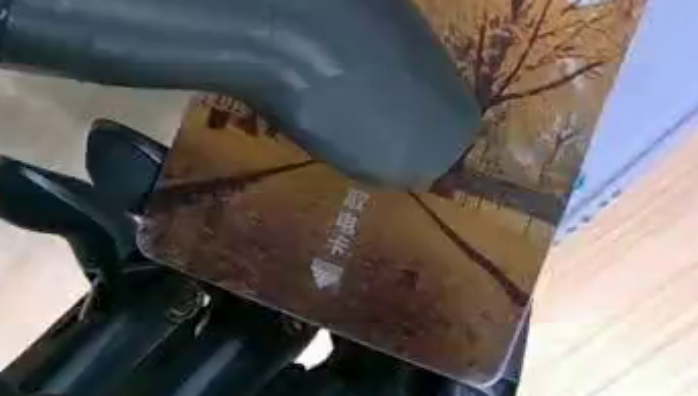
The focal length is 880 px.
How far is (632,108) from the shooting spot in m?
0.150

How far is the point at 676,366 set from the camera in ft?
0.752

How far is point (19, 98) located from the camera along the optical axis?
0.175m

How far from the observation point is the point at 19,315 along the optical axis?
0.667ft

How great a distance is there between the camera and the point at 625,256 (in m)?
0.204

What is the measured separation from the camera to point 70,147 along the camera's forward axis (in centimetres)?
18.3

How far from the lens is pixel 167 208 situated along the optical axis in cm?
12.3

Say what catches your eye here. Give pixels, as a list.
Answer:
- card [518, 15]
